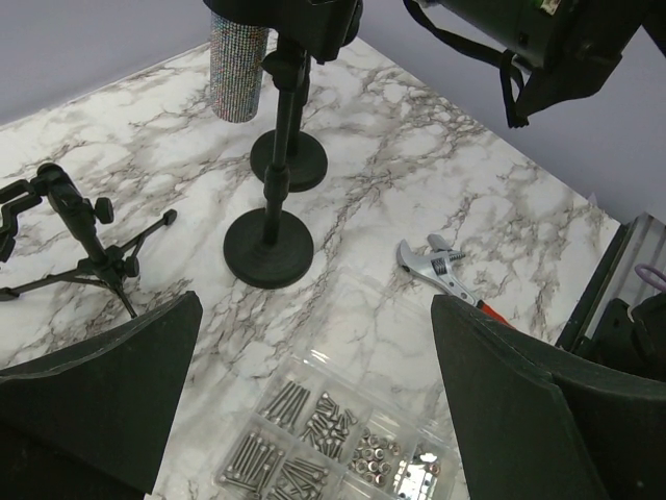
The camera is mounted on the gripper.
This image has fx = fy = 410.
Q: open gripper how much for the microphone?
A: I'd estimate 1.5 inches.
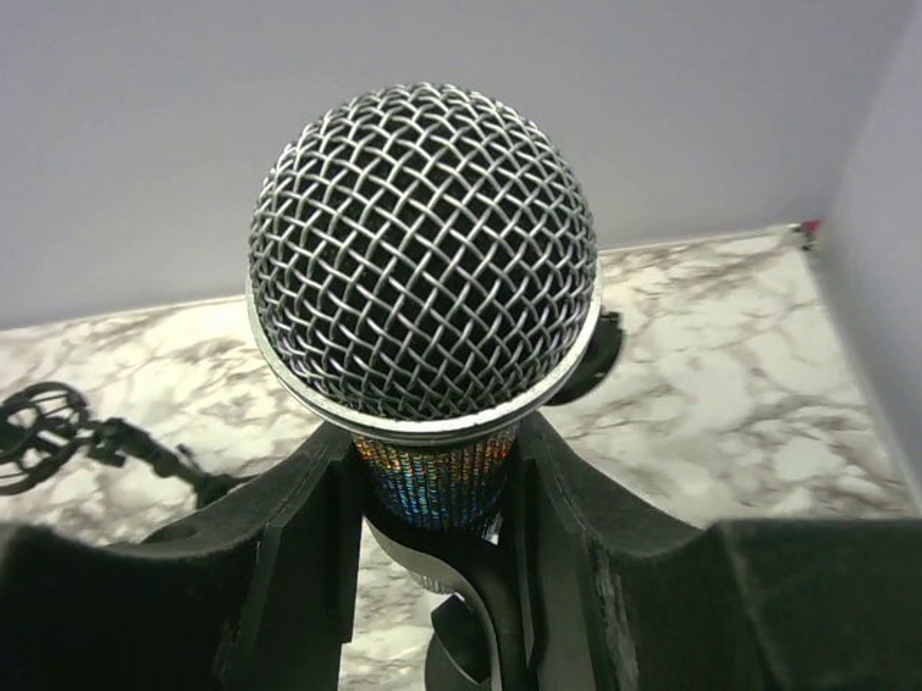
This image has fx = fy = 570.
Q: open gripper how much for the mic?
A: I'd estimate 2.0 inches.
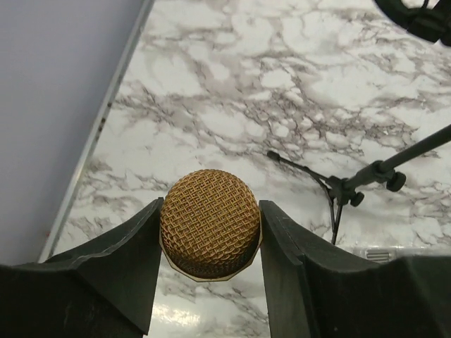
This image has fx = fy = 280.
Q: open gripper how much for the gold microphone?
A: I'd estimate 1.7 inches.
